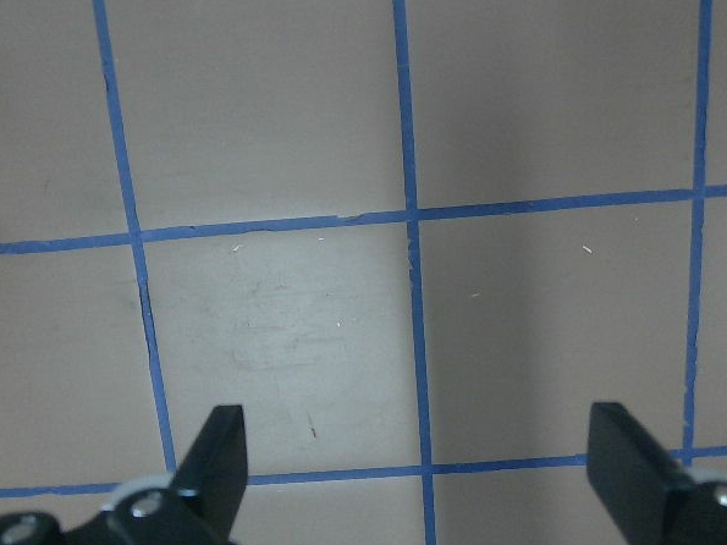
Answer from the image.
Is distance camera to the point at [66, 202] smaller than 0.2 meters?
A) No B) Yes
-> A
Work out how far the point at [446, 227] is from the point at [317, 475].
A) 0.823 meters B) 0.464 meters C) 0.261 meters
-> C
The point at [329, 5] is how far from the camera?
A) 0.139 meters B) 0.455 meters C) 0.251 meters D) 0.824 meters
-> B
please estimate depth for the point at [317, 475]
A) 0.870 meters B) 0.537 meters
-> B
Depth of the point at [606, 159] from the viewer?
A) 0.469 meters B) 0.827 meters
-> A
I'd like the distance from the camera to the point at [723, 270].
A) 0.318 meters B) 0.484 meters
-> B
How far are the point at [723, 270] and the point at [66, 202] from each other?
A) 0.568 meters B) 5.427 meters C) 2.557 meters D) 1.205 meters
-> A
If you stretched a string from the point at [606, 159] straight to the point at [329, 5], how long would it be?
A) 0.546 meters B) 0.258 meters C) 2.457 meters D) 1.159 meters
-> B
